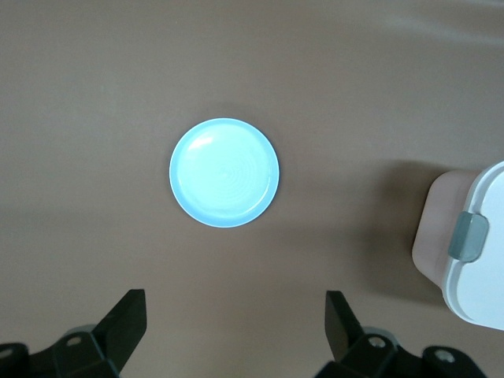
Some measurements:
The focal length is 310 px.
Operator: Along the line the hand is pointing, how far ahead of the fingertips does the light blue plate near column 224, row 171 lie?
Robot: 375 mm ahead.
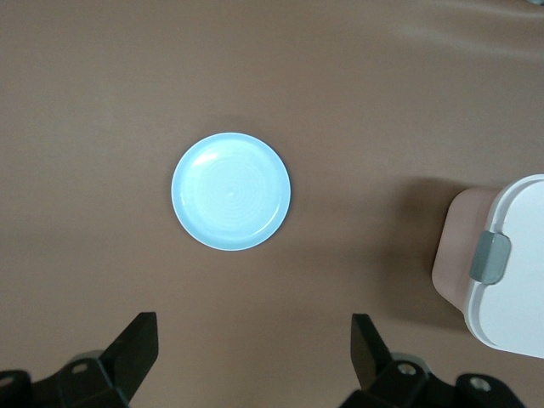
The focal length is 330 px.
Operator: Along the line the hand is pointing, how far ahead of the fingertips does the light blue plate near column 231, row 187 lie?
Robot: 373 mm ahead.
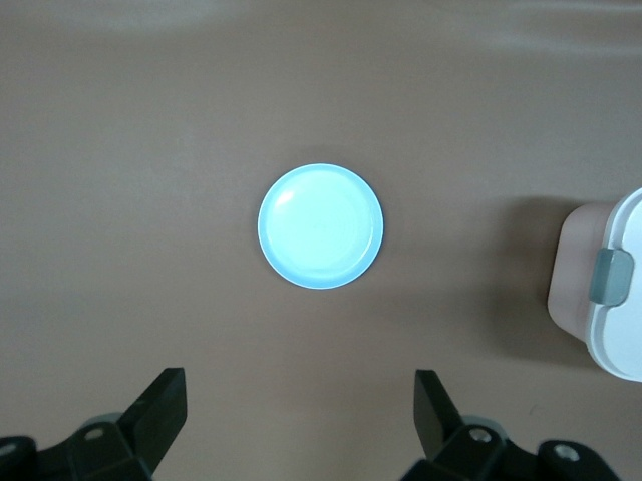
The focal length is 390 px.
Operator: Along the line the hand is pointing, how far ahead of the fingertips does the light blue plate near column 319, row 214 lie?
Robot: 433 mm ahead.
